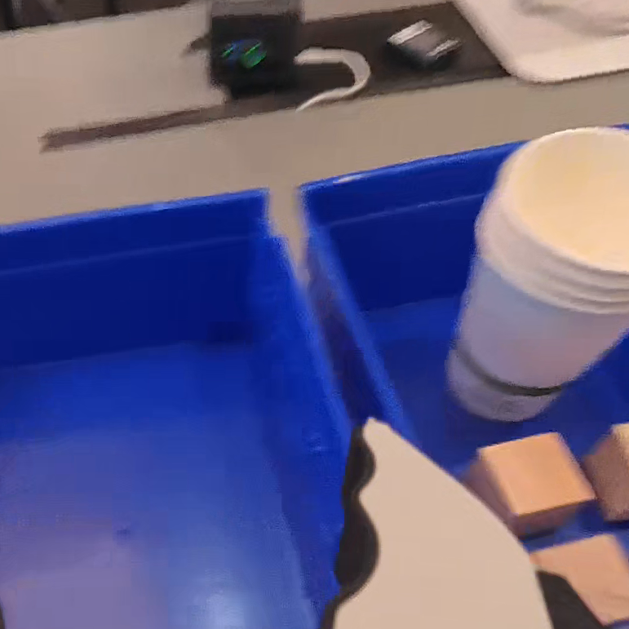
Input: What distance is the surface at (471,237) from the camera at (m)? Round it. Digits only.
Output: 0.45
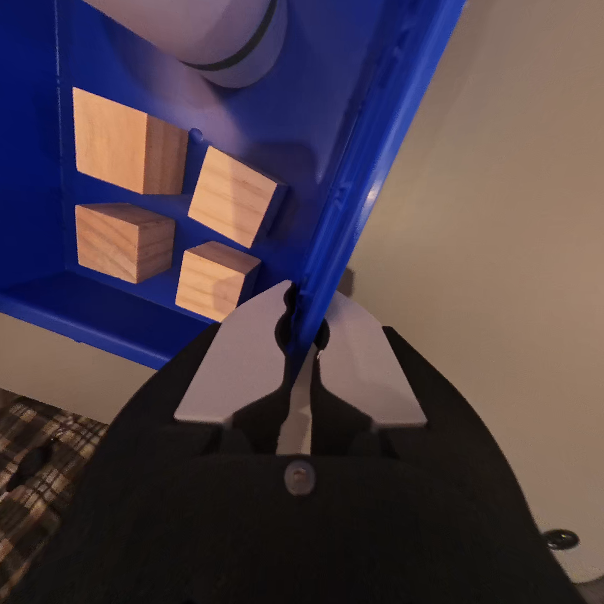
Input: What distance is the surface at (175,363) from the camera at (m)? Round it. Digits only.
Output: 0.08
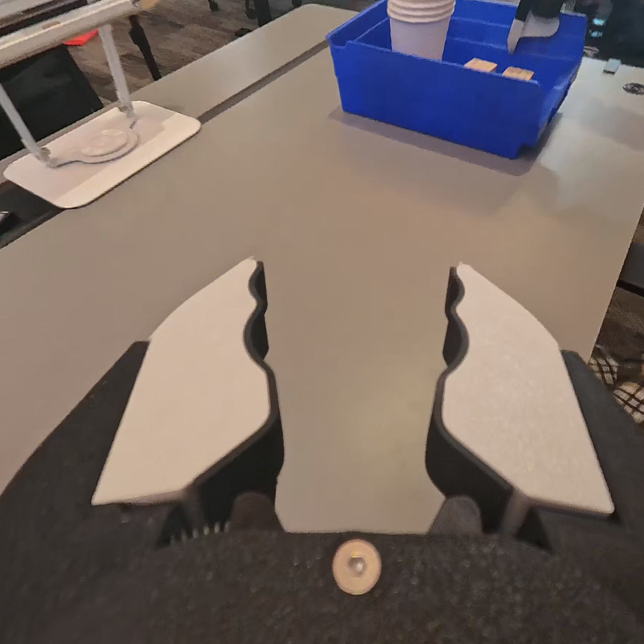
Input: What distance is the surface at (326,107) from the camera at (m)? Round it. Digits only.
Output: 0.58
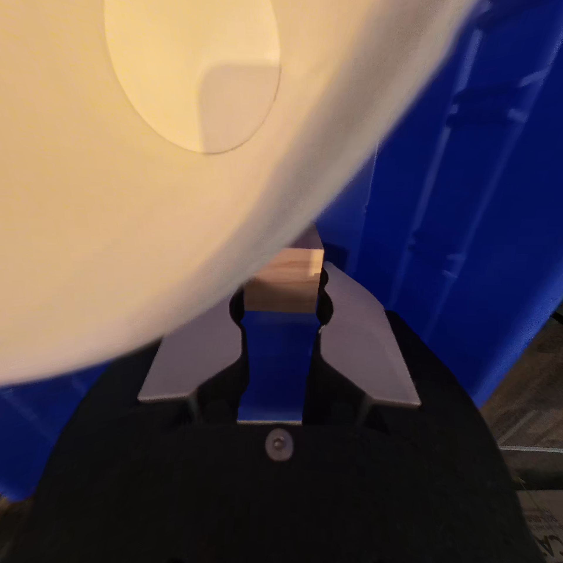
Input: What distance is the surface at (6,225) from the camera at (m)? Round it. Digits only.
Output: 0.07
